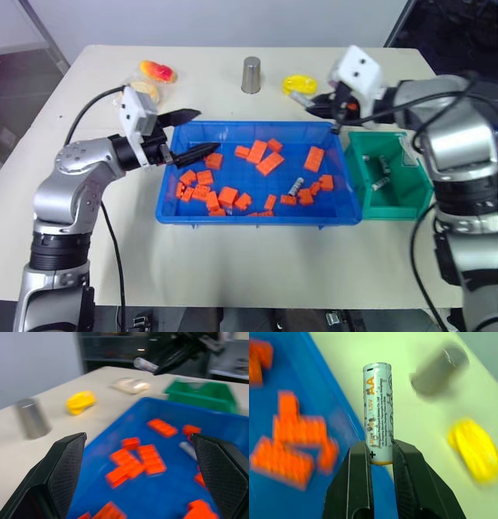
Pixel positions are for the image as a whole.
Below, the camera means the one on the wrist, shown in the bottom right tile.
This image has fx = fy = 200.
<question>3 cm: is the silver AA battery at (377, 420) wider than that? Yes or no?</question>
<answer>No</answer>
<question>What's the end-to-end length of the silver AA battery at (377, 420)? Roughly is fine.</question>
<answer>5 cm</answer>
